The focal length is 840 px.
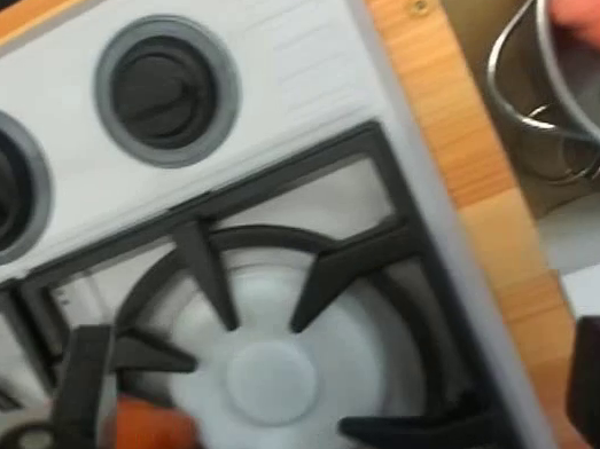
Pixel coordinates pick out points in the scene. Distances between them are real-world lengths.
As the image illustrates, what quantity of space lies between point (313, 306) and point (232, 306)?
0.03 m

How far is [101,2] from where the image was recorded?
0.27 metres

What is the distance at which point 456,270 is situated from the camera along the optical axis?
0.28 metres

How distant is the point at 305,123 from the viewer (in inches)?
10.71

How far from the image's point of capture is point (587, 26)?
30.1 cm

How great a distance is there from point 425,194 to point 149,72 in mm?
95

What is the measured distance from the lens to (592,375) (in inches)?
6.33

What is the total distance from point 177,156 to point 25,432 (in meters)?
0.17

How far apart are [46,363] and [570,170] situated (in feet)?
0.74

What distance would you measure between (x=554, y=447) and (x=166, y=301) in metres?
0.14

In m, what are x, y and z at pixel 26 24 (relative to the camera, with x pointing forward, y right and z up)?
(0.286, -0.095, 0.069)

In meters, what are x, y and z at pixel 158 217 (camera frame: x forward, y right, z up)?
(0.279, -0.047, 0.003)

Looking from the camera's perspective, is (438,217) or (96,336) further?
(438,217)

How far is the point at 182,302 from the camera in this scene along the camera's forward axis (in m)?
0.29

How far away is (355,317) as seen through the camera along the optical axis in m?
0.28

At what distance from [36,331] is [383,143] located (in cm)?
13.9

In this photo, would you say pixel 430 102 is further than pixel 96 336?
Yes

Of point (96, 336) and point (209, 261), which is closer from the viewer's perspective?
point (96, 336)

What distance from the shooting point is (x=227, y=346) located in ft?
0.93

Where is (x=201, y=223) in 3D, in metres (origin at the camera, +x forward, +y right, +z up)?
(0.268, -0.032, 0.000)

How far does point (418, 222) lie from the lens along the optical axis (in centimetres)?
26.5
